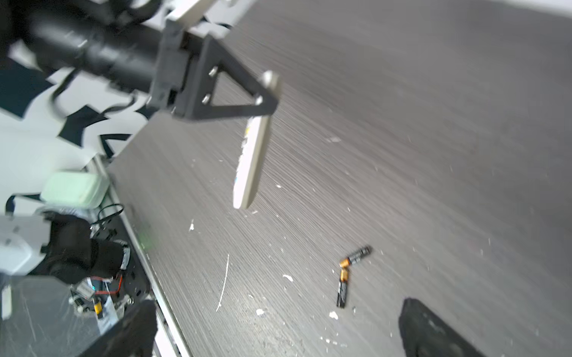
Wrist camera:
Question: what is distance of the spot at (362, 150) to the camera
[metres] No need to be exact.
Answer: 0.40 metres, roughly.

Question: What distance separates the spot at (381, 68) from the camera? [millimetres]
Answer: Roughly 443 millimetres.

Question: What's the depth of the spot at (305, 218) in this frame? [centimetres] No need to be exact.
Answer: The depth is 40 centimetres.

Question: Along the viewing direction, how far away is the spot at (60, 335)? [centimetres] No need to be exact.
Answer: It's about 49 centimetres away.

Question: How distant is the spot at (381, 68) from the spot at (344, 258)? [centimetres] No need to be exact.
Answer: The distance is about 31 centimetres.

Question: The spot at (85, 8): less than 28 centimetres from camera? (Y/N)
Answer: Y

